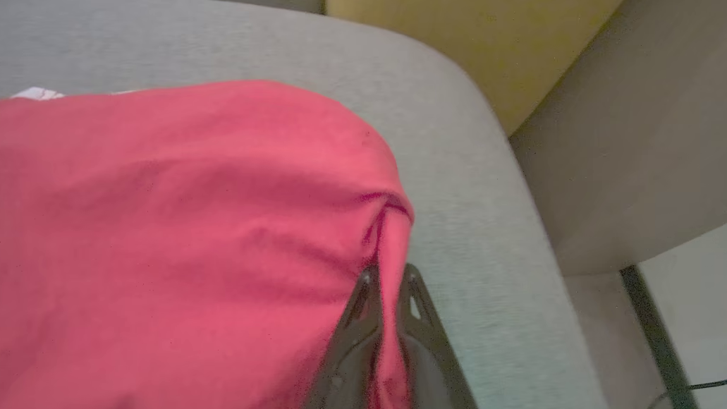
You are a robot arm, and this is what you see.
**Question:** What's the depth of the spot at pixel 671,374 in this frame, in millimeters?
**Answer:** 544 mm

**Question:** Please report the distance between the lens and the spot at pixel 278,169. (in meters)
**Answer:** 0.16 m

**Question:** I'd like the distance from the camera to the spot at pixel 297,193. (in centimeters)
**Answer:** 15 cm

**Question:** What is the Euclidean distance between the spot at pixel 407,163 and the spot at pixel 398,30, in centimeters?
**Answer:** 21 cm

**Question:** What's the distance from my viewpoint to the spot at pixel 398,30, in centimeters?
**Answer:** 38 cm

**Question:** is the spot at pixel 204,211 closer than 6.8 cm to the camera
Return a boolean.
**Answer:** false

